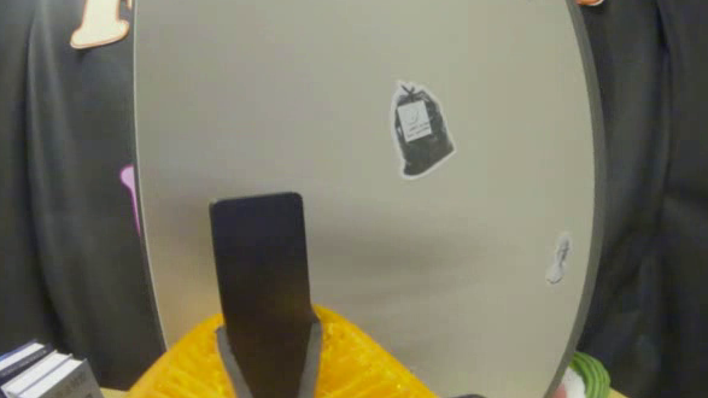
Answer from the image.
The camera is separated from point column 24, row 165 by 0.693m.
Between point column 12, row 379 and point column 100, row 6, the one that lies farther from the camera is point column 100, row 6.
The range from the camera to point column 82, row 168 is 0.691m.
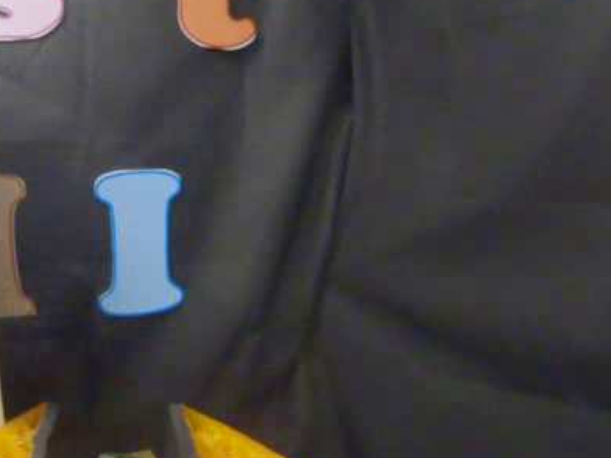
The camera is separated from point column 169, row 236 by 0.888m.
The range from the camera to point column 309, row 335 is 1.014m.
